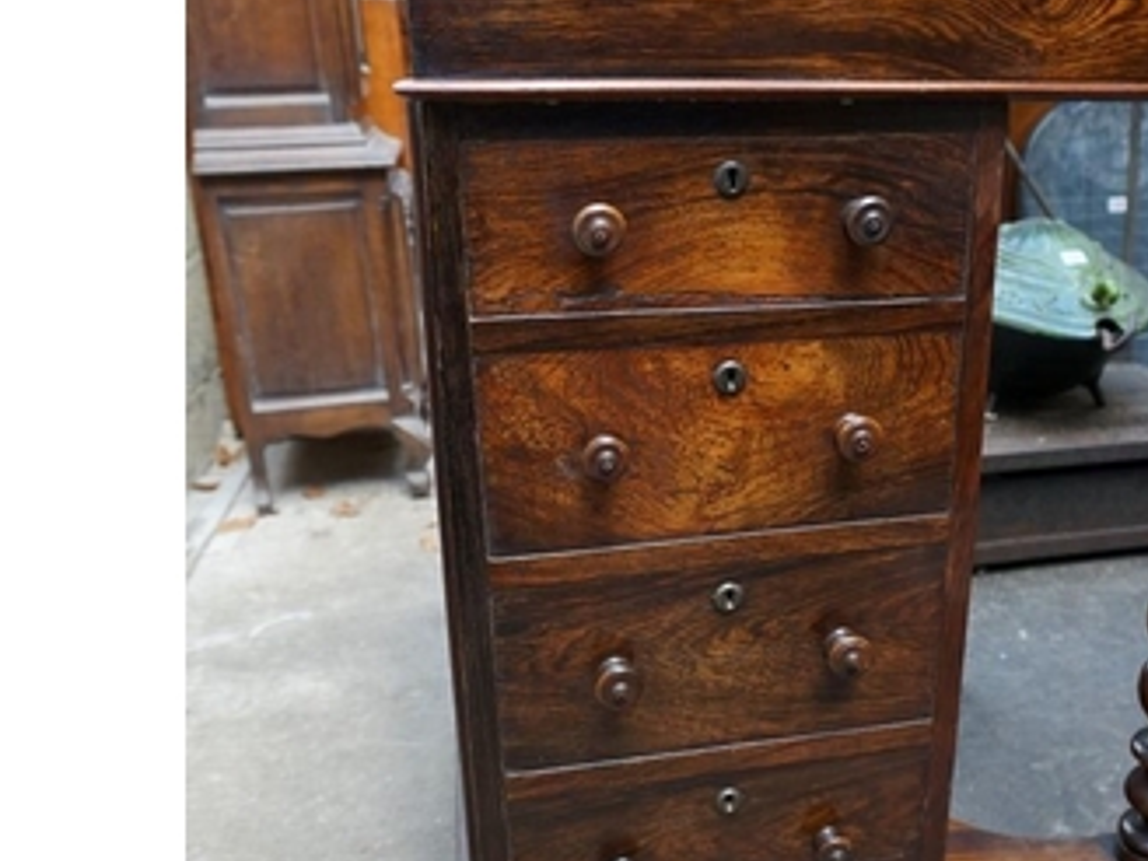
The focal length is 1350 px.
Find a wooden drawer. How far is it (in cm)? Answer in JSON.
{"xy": [715, 211], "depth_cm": 72.2}
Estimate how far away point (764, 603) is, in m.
0.804
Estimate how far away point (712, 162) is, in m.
0.713
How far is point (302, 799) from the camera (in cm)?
118.5
